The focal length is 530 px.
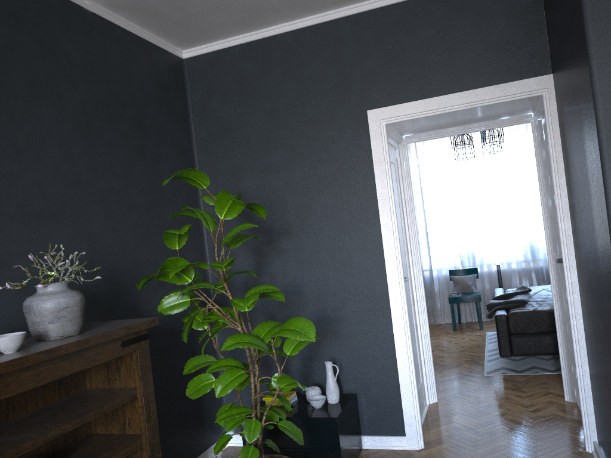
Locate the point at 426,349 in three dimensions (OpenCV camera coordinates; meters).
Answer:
(1.01, 0.93, 4.40)

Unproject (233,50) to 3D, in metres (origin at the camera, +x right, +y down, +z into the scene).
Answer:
(-0.53, -1.38, 3.89)

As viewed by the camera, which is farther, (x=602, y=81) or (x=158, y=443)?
(x=158, y=443)

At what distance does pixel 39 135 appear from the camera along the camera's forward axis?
2.64m

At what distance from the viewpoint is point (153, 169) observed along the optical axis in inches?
138

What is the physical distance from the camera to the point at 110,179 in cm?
310

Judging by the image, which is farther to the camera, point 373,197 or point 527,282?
point 527,282

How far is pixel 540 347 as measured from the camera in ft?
15.9

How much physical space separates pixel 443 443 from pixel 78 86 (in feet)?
10.4

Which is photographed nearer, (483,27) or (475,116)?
(483,27)

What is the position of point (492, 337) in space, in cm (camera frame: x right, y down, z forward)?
(232, 124, 657)

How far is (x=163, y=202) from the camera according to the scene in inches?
141

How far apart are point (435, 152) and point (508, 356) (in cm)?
375

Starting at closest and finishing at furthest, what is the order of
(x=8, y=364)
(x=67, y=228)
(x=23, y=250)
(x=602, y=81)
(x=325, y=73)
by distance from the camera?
(x=8, y=364), (x=602, y=81), (x=23, y=250), (x=67, y=228), (x=325, y=73)

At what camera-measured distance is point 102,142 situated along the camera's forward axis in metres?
3.07

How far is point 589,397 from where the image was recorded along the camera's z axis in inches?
124

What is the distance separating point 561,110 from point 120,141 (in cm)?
258

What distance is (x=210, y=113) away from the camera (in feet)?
13.0

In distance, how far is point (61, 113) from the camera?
2792 millimetres

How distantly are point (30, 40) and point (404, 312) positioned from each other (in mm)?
2659

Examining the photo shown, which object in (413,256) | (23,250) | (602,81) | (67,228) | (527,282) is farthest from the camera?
(527,282)

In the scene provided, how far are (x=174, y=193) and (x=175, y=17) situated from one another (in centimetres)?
116

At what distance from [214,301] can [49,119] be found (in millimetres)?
1805
